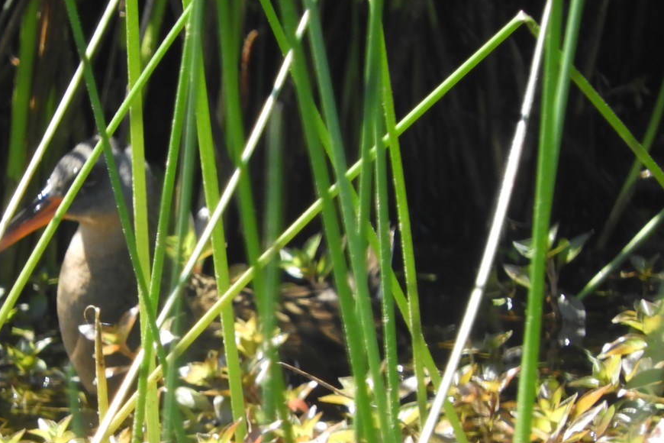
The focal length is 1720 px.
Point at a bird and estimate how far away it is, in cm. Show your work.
Location: (116, 274)
Opposite edges: (20, 211), (344, 360)
Span in pixels = √((344 - 20)² + (360 - 211)²) = 357 px
Actual span ≈ 15.5 cm
Depth = focal length × actual span / span in pixels = 1720 × 15.5 / 357 = 74.7 cm
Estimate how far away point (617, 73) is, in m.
0.922
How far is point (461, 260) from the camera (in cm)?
85.9
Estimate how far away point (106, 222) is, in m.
0.777
